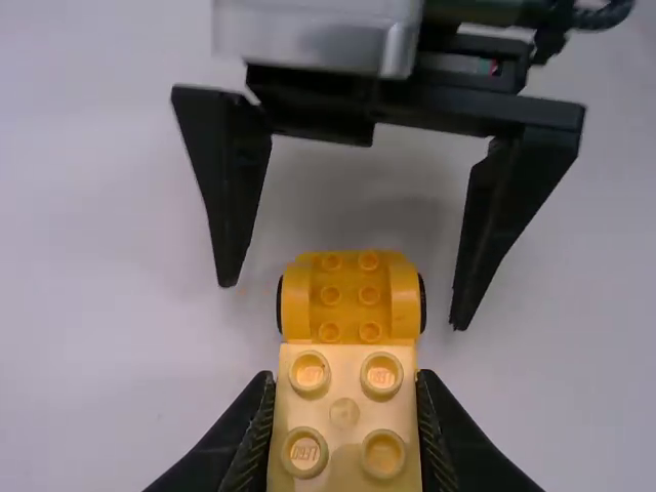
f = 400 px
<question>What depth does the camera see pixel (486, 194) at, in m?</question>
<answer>0.159 m from the camera.</answer>
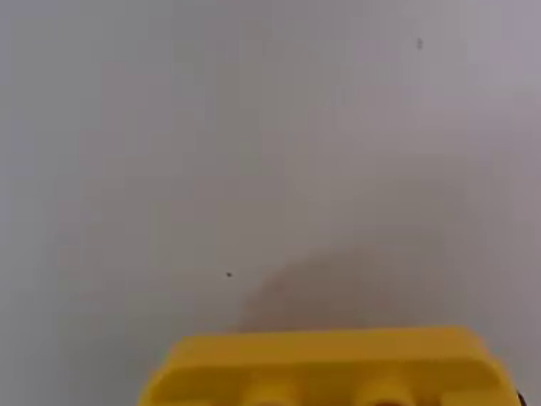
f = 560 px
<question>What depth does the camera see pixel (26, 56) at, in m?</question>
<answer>0.089 m from the camera.</answer>
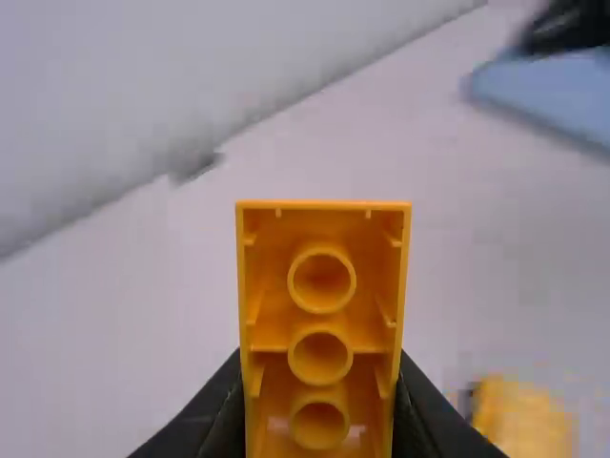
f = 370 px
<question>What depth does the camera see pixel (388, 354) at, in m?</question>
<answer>0.074 m from the camera.</answer>
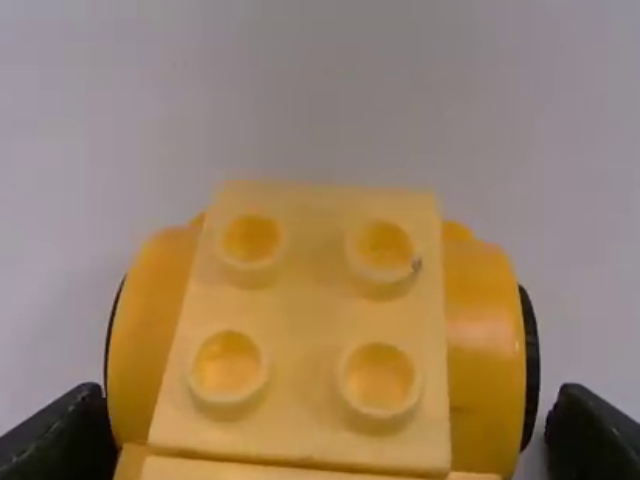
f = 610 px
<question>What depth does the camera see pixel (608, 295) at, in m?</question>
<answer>0.119 m from the camera.</answer>
